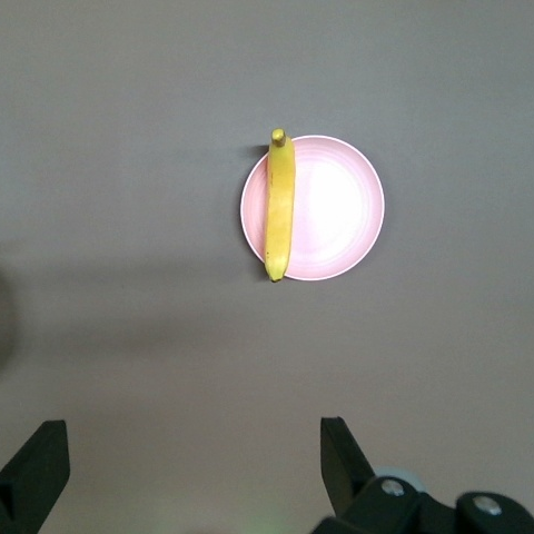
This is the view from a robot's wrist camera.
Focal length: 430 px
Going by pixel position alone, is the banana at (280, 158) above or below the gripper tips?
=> above
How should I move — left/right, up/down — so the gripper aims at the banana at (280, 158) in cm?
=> 8.6 right; 15.2 up
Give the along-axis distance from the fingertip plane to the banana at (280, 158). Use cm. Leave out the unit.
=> 39.0
